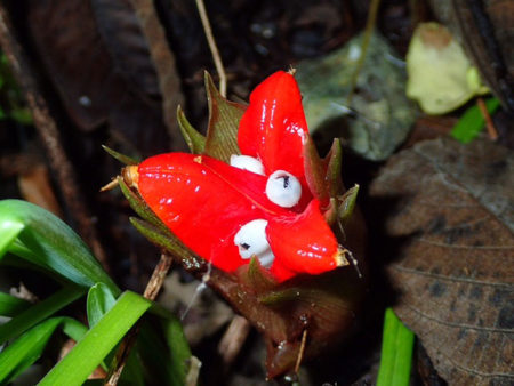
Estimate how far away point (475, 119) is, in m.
0.278
